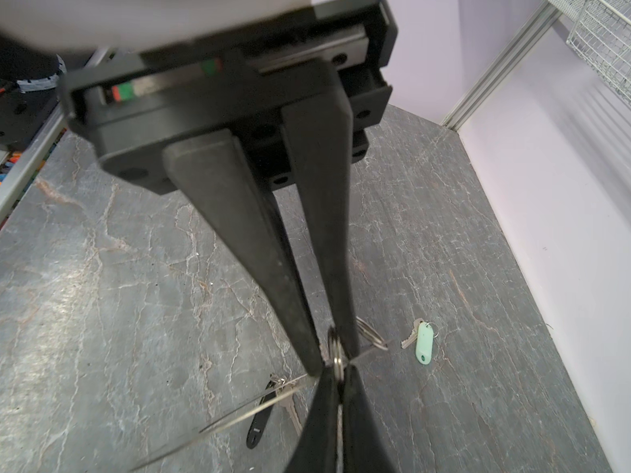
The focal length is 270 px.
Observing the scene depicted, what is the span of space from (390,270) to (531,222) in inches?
14.04

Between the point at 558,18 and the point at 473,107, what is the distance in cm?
21.1

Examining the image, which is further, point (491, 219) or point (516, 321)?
point (491, 219)

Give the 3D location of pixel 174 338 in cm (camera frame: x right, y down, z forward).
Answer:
(-12.3, 8.3, 24.9)

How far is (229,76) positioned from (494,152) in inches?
28.22

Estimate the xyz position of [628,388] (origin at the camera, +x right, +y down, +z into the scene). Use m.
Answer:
(0.446, 0.203, 0.356)

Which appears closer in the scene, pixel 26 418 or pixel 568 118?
pixel 26 418

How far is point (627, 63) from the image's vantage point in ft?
0.98

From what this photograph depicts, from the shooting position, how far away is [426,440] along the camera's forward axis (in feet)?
0.92

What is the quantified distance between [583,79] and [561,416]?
54.7cm

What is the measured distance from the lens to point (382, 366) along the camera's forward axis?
11.98 inches

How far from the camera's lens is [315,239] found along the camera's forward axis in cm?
7.9

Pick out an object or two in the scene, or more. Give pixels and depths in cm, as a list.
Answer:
- black tag [260,417]: 24.2 cm
- pale green tag [423,342]: 33.4 cm

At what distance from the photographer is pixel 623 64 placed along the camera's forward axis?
30.9 cm

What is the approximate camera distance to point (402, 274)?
38.2cm

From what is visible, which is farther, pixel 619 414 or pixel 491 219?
pixel 491 219

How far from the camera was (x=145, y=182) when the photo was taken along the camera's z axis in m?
0.07

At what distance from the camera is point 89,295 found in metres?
0.24
